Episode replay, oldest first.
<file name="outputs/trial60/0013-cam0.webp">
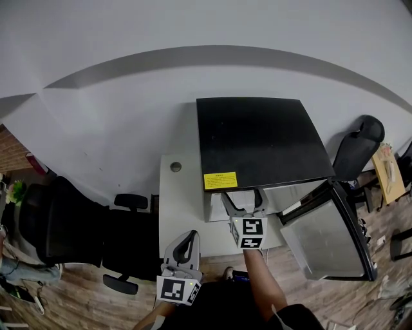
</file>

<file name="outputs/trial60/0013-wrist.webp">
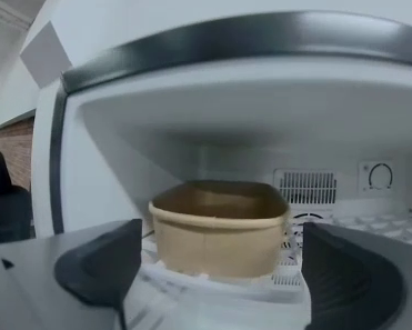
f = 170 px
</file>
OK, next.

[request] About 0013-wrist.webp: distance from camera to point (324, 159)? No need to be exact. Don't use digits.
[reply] eight inches
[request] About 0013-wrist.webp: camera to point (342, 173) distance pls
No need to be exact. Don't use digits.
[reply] eight inches
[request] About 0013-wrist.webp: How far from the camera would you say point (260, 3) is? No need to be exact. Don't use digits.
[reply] eleven inches
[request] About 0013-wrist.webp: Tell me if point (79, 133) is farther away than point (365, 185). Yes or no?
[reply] no
